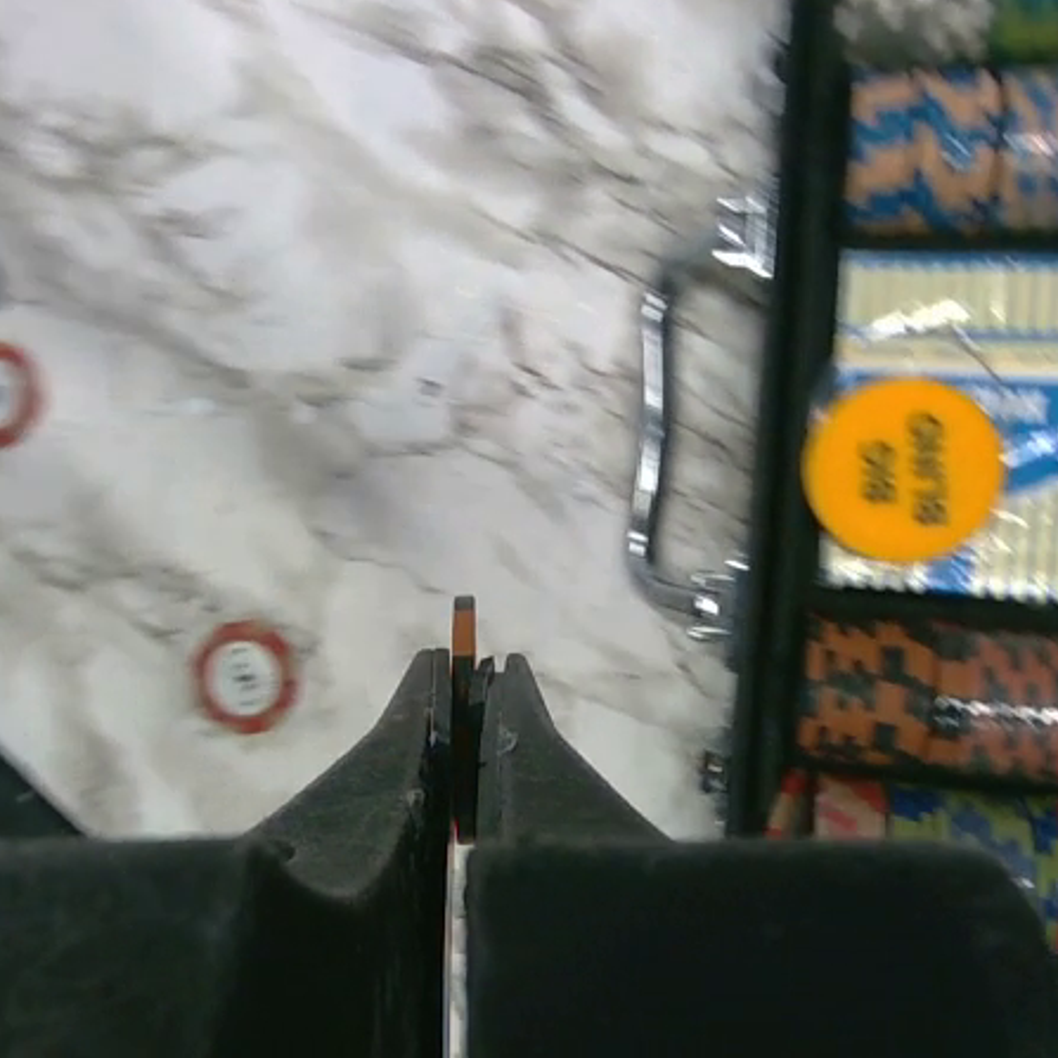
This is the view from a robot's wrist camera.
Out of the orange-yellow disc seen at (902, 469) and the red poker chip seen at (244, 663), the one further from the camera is the red poker chip.
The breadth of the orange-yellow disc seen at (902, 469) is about 0.050m.
